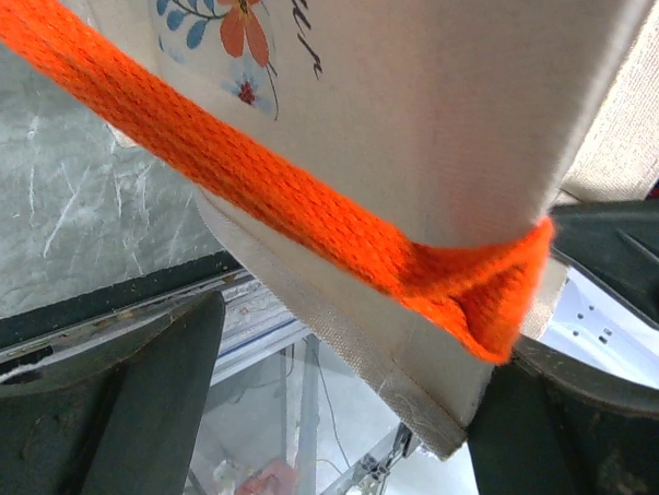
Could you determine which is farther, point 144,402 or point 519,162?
point 144,402

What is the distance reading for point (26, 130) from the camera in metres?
0.197

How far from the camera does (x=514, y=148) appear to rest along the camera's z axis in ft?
0.211

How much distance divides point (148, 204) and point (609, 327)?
0.424 m

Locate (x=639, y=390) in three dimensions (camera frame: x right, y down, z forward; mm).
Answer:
(51, 23, 69)

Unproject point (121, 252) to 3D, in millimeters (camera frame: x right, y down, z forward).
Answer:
(-124, 3, 256)

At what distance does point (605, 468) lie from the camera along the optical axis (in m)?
0.060

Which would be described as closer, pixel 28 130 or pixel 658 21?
pixel 658 21

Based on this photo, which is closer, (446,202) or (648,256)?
(446,202)

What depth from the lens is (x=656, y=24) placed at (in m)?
0.139

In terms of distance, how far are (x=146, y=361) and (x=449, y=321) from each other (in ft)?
0.218

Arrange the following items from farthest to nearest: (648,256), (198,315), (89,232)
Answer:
(89,232) → (648,256) → (198,315)

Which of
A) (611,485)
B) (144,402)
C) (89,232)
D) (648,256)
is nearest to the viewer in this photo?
(611,485)

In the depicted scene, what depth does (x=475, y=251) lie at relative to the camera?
0.076 m

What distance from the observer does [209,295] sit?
0.145m

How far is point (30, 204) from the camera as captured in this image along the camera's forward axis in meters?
0.211

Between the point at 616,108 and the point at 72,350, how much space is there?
0.304 metres

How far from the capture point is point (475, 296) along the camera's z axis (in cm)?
7.6

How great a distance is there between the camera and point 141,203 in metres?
0.252

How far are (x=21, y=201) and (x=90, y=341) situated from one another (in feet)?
0.327

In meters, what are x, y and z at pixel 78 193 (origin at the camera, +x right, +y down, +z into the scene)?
(-0.132, -0.028, 0.224)

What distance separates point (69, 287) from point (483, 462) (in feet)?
0.760

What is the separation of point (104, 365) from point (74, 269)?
0.185m
